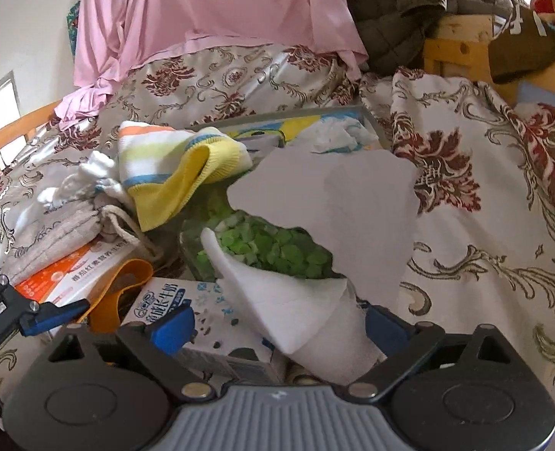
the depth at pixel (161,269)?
It's 23.1 centimetres away.
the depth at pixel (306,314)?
It's 13.2 centimetres away.
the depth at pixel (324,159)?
It's 21.0 centimetres away.
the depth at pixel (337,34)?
It's 58.1 centimetres away.
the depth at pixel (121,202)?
It's 20.0 centimetres away.
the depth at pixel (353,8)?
It's 57.5 centimetres away.
